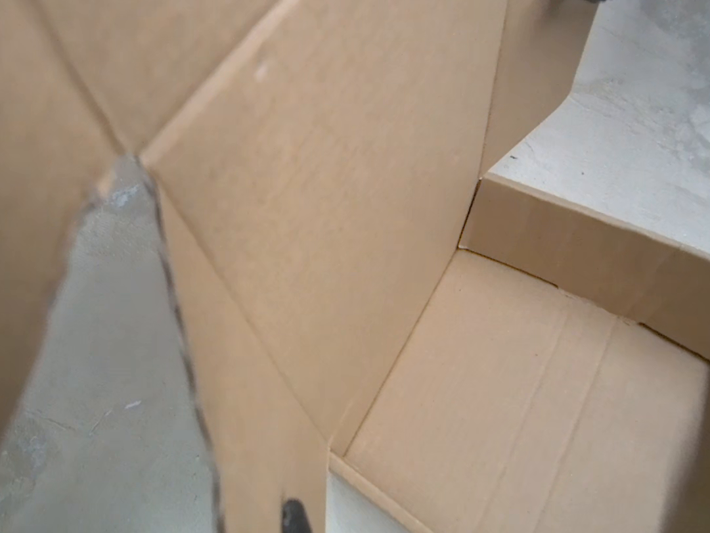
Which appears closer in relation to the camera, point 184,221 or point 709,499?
point 184,221

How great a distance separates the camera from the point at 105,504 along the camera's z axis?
20.2cm

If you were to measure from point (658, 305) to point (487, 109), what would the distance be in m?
0.14

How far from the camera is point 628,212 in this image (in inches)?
11.33

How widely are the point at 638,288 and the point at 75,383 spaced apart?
30.0cm

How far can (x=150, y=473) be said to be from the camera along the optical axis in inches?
8.25

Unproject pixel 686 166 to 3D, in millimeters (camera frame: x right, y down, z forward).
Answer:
(191, -55, 302)

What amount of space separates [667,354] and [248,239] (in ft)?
0.81

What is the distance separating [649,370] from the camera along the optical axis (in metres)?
0.25

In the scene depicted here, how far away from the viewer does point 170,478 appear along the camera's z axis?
209 mm

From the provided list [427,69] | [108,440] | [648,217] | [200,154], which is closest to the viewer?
[200,154]

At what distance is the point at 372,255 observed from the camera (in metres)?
0.15

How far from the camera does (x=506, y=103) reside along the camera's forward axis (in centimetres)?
20.6

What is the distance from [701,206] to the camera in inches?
11.47

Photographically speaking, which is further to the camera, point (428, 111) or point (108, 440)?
point (108, 440)

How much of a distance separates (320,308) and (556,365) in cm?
16.8

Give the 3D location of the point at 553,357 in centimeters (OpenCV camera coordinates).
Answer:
(10.0, 4.5, 25.1)

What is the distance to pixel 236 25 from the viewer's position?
0.217 feet

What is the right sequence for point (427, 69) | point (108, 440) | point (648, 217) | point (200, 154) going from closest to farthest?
point (200, 154), point (427, 69), point (108, 440), point (648, 217)

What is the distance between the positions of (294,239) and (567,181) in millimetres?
243

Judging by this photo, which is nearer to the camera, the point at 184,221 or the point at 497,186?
the point at 184,221

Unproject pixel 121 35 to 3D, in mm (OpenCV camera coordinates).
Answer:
(-29, -27, 51)

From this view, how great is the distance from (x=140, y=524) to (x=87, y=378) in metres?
0.08
